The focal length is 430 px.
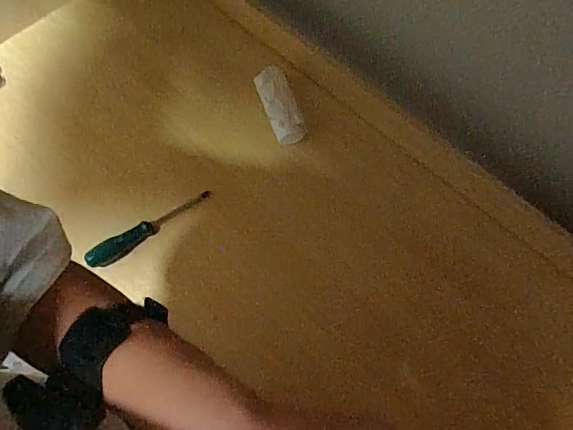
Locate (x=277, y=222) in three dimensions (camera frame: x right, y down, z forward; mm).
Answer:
(-14, 11, 663)

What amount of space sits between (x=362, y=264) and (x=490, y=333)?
228mm

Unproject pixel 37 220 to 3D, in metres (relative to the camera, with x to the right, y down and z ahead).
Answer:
(-0.185, 0.004, 0.323)

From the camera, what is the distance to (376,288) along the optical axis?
2.239ft

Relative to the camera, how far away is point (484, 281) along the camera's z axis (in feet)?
2.177

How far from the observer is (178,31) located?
2.793 ft

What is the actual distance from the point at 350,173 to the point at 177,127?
30.3cm

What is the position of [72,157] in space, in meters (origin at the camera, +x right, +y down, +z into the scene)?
(-0.344, -0.093, 0.697)

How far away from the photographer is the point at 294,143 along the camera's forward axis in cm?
69.8

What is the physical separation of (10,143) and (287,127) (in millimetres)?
443

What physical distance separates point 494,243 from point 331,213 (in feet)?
0.852

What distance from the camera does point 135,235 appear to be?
0.636 metres

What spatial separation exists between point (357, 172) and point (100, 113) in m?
0.449

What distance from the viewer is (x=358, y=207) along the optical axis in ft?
2.198

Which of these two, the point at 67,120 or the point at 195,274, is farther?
the point at 67,120

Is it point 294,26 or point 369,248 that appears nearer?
point 369,248

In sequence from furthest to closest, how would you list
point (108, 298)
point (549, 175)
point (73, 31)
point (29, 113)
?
point (73, 31) → point (29, 113) → point (549, 175) → point (108, 298)

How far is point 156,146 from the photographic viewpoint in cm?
70.6

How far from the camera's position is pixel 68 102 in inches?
29.47

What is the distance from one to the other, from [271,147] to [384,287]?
29.2 centimetres

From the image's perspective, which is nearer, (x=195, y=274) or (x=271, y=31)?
(x=195, y=274)

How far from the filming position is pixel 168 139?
71.5cm

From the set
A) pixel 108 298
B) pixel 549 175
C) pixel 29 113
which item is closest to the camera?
pixel 108 298
